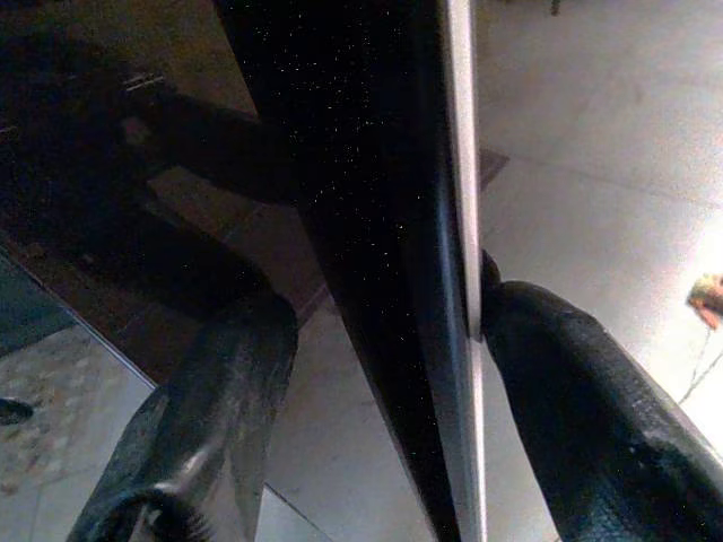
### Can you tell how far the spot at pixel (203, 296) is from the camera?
About 10.2 cm.

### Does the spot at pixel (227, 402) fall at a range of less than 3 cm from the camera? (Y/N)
N.

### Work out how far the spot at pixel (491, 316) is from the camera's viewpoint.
About 9.7 cm.

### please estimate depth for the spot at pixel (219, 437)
About 6.0 cm.

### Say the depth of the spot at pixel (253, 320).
About 7.8 cm.

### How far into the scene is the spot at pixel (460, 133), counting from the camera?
About 6.4 cm.

